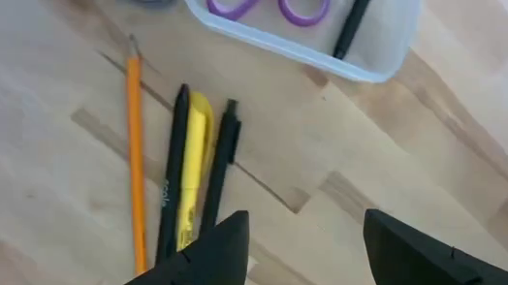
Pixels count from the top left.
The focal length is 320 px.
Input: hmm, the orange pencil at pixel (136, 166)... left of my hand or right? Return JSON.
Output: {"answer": "left"}
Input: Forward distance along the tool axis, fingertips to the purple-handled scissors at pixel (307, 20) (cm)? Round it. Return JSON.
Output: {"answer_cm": 13}
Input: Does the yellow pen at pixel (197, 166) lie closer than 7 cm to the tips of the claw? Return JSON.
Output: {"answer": false}
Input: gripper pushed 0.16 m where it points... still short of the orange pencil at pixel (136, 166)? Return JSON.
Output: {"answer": false}
